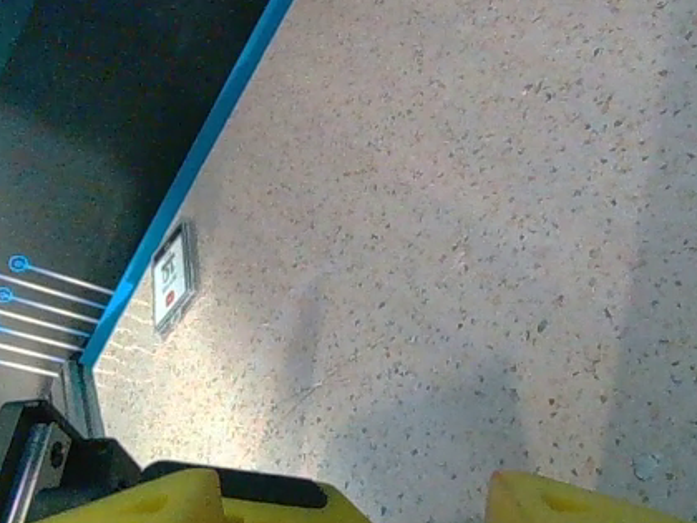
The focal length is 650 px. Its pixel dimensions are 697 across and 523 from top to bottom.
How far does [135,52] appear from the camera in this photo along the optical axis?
587 mm

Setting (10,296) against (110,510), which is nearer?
(110,510)

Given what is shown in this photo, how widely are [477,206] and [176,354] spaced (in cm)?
28.2

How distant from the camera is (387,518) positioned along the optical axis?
0.276 metres

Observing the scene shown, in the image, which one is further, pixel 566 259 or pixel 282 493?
pixel 566 259

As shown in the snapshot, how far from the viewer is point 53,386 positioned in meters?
0.689

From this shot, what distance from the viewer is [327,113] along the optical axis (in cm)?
43.4

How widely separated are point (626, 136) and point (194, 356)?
325mm

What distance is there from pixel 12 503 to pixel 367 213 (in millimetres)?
250

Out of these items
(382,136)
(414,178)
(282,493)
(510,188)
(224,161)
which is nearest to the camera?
(282,493)

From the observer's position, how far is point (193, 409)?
438 mm

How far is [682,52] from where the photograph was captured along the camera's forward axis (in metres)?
0.242

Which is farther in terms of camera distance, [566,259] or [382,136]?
[382,136]

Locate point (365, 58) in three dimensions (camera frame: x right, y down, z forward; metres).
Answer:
(0.011, -0.131, 0.420)

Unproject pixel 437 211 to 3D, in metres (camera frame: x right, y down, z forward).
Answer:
(0.043, -0.024, 0.318)

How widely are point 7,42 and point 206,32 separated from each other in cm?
17.0

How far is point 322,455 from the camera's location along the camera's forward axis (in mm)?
322

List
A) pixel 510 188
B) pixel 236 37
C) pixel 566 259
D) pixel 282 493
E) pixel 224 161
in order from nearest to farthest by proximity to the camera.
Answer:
pixel 282 493
pixel 566 259
pixel 510 188
pixel 224 161
pixel 236 37

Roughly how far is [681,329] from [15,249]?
589 mm

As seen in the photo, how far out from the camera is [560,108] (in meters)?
0.280

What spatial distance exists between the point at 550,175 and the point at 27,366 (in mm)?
596

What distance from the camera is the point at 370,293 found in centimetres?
33.6

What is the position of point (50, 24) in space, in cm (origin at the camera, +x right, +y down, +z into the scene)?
(-25.4, -20.2, 54.9)
